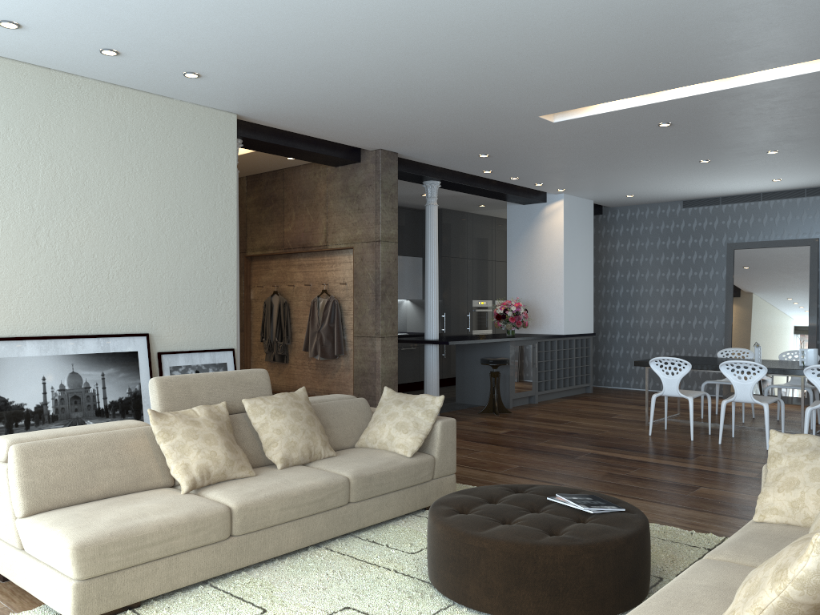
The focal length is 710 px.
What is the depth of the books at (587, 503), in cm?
349.6
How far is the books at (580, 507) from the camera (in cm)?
348.9
